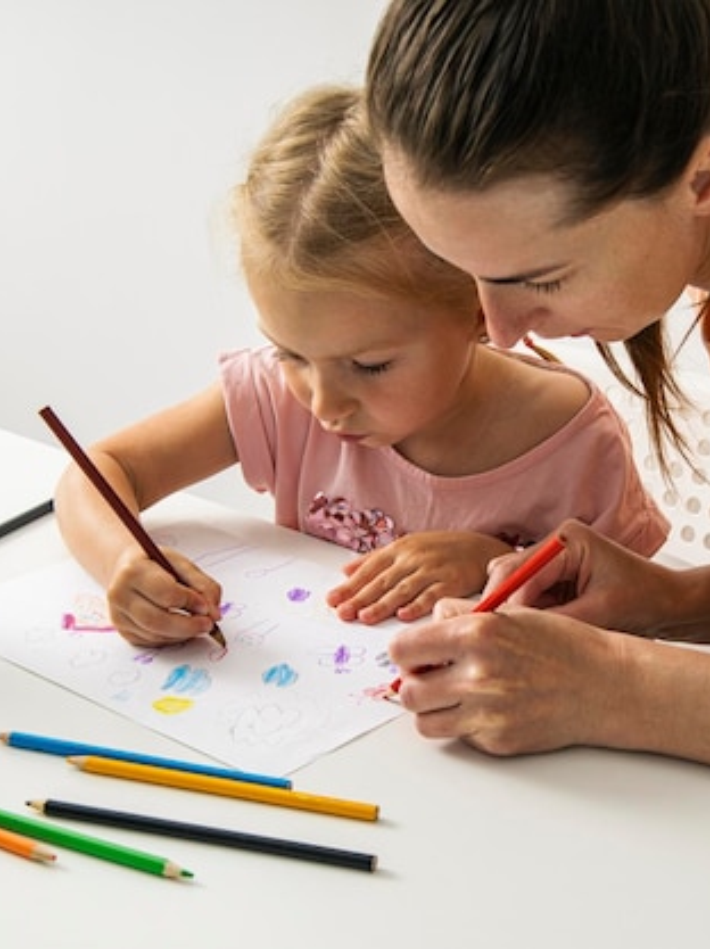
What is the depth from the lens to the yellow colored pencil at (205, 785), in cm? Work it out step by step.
Edges: (67, 759), (379, 814)
Actual size across the view ≈ 17.7 cm
Apparent size = √((379 - 67)² + (814 - 759)²) = 317 px
Focal length ≈ 1390 px
Distance = focal length × actual size / apparent size = 1390 × 17.7 / 317 = 77.6 cm
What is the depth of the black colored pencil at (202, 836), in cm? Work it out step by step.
Edges: (29, 803), (377, 865)
Actual size across the view ≈ 18.7 cm
Apparent size = √((377 - 29)² + (865 - 803)²) = 353 px
Distance = focal length × actual size / apparent size = 1390 × 18.7 / 353 = 73.6 cm
